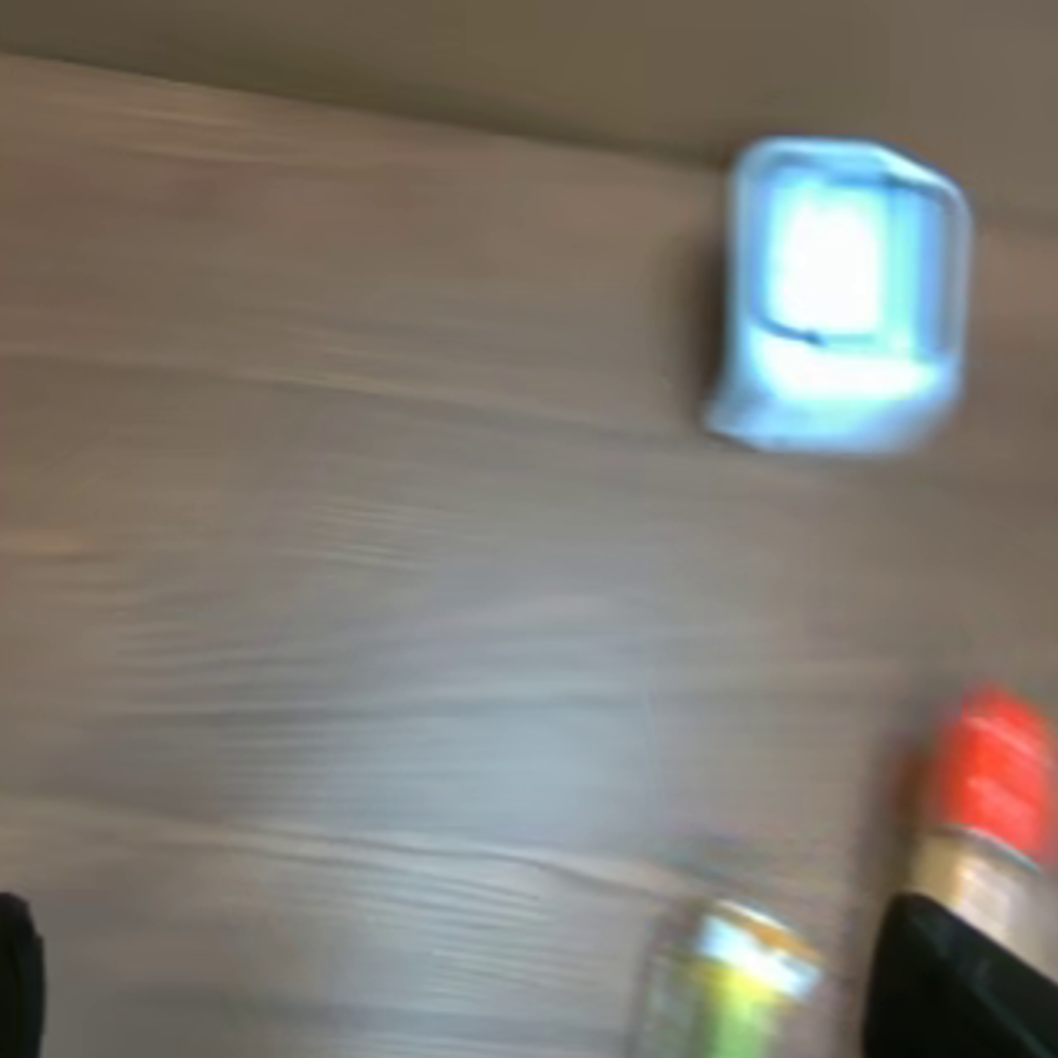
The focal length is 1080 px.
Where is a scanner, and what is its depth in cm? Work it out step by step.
Location: (838, 292)
Endpoints: (829, 450), (856, 143)
Size in pixels = sqrt((856 - 829)^2 + (450 - 143)^2) = 308 px
Actual size: about 14.6 cm
Distance = focal length * actual size / size in pixels = 1080 * 14.6 / 308 = 51.2 cm
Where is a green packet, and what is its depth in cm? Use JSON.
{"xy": [715, 1019], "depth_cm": 42.6}
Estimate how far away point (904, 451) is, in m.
0.564
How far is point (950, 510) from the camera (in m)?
0.558
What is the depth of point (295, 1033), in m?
0.452
